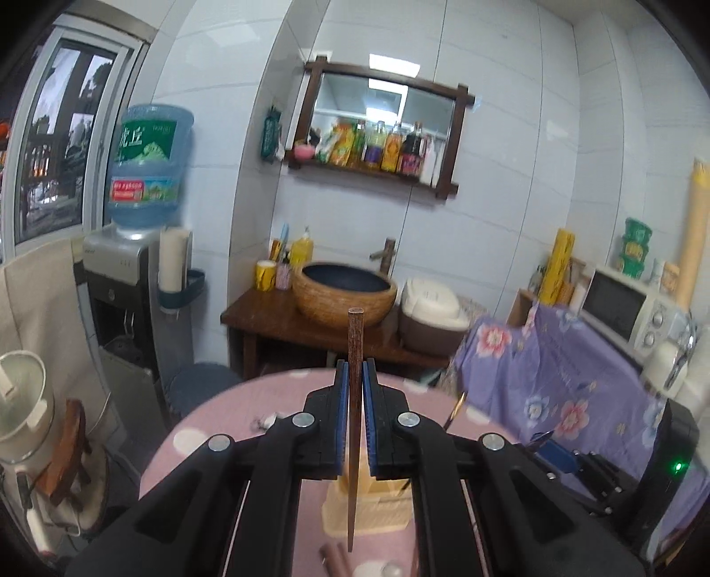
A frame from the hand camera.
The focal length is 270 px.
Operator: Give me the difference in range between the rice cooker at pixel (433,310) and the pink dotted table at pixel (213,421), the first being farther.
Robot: about 0.351 metres
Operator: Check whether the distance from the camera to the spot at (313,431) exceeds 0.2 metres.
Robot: no
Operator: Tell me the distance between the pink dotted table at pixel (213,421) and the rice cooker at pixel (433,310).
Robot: about 0.657 metres
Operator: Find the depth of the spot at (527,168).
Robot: about 1.052 metres
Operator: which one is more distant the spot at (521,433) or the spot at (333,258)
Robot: the spot at (333,258)
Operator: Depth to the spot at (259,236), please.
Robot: about 1.083 metres
